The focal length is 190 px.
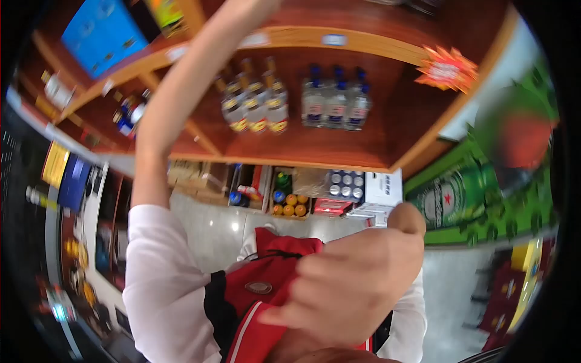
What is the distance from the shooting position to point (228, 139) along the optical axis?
68.0 cm

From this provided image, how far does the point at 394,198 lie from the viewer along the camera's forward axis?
0.918 meters

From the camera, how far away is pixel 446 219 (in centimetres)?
75.1

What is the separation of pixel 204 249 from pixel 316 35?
1786mm

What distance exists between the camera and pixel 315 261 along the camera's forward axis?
11.8 centimetres

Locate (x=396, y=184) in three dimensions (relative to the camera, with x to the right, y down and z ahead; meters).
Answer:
(0.660, 0.081, 0.914)

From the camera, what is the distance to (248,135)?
69.7 cm

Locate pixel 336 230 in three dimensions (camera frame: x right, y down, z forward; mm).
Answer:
(505, 548, 1589)

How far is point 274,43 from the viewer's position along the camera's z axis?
22.4 cm

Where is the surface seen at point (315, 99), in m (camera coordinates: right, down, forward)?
(0.111, -0.228, 0.558)

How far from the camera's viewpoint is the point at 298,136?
0.708 meters

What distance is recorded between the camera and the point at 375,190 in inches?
36.64

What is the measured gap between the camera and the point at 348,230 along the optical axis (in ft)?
4.993

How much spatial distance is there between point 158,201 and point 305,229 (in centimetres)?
155.2
